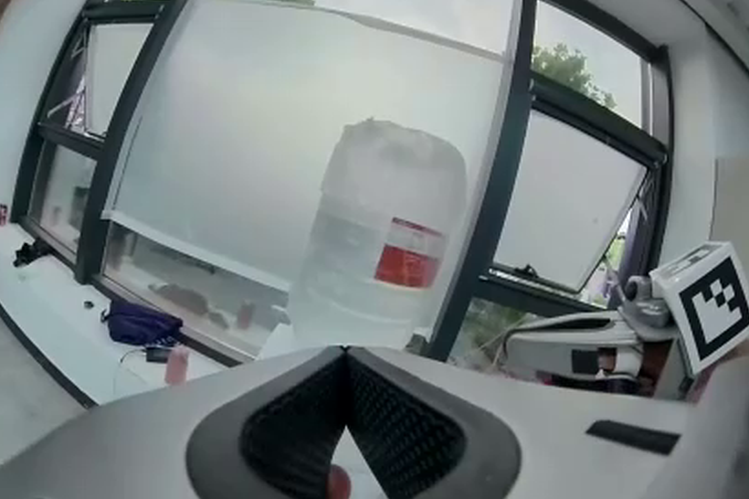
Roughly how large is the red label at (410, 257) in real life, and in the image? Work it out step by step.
Real size ≈ 9.6 cm
Edges: (402, 285), (420, 226)
Apparent size = √((420 − 402)² + (285 − 226)²) = 62 px
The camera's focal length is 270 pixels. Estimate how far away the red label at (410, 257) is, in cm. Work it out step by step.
Distance = focal length × real size ÷ apparent size = 270 × 9.6 ÷ 62 = 41.8 cm
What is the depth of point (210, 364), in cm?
96.5
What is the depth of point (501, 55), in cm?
102.6
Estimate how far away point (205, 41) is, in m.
1.133
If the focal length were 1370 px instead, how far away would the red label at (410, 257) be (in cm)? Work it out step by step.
Distance = focal length × real size ÷ apparent size = 1370 × 9.6 ÷ 62 = 212.1 cm
